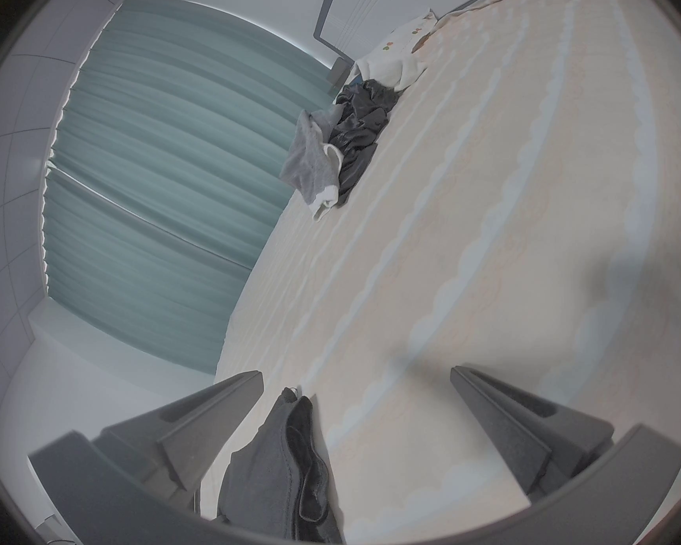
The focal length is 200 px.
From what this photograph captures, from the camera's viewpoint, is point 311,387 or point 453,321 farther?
point 311,387

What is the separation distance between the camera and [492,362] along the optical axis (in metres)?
0.077

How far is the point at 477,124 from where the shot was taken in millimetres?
138

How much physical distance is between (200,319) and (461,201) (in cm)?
231.5

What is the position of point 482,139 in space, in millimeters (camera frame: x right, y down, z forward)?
(117, -111, 129)

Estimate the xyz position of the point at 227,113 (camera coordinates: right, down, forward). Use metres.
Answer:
(-0.807, -1.111, 1.107)

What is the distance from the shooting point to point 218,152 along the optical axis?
122.6 cm

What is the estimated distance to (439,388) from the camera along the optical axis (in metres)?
0.094

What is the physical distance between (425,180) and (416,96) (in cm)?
25.1

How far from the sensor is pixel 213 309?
1802 mm

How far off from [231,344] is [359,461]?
3.046 ft

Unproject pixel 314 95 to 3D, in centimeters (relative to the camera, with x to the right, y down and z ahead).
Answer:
(-20.7, -128.6, 120.3)

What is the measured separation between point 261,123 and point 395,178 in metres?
1.513

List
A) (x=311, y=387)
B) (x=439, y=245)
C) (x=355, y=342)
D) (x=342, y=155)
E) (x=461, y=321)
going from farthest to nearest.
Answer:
(x=342, y=155)
(x=311, y=387)
(x=355, y=342)
(x=439, y=245)
(x=461, y=321)

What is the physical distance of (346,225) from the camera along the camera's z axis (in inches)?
11.31

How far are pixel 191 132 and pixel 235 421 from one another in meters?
1.795

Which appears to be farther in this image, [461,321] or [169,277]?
[169,277]

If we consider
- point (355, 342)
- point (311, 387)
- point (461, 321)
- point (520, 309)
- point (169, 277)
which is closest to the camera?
point (520, 309)

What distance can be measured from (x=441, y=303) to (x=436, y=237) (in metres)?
0.051

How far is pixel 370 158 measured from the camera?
1.042ft

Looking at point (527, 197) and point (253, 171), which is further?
point (253, 171)

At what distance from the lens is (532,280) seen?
74mm

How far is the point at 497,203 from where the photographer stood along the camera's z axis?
4.08 inches
